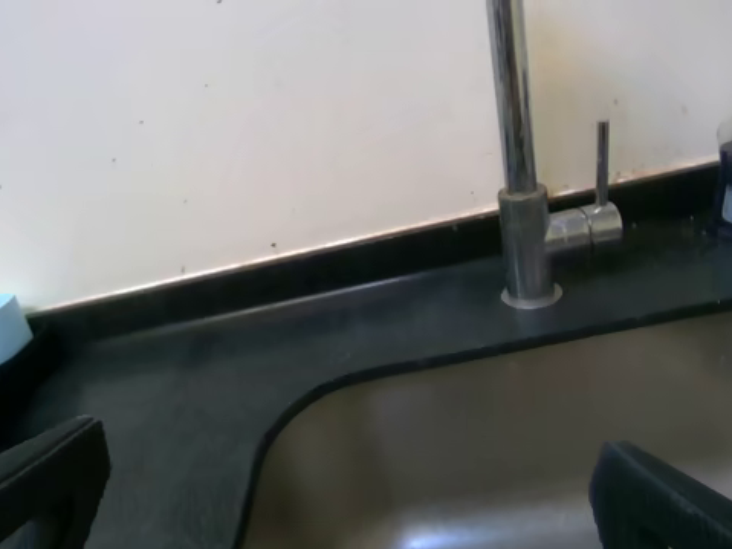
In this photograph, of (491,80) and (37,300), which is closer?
(491,80)

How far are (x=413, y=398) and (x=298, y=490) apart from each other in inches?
4.24

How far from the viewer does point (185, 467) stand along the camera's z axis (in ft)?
1.14

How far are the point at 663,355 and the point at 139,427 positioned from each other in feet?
1.35

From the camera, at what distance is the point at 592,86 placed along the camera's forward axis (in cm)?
47.7

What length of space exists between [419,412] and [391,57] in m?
0.31

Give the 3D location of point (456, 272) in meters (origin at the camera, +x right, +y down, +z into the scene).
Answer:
(0.092, -0.001, 0.515)

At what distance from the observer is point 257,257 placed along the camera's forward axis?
52.6 cm

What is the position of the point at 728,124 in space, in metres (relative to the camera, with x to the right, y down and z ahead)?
(0.340, -0.141, 0.481)

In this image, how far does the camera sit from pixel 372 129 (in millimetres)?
478

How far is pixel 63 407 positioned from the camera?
45.2 centimetres

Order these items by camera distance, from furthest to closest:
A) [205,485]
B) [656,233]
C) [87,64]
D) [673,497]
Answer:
1. [656,233]
2. [87,64]
3. [205,485]
4. [673,497]

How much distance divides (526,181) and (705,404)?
0.21 meters

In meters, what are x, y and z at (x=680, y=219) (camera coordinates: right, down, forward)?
(0.316, -0.055, 0.511)

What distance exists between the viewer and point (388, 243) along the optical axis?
20.06 inches

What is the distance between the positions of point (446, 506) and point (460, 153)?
0.32 metres

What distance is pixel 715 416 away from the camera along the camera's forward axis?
377 mm

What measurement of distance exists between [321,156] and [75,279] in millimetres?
299

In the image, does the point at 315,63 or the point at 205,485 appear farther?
the point at 315,63

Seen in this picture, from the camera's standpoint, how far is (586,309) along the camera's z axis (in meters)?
0.41

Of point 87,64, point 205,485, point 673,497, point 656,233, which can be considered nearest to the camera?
point 673,497

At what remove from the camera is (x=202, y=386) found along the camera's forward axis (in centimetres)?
43.5
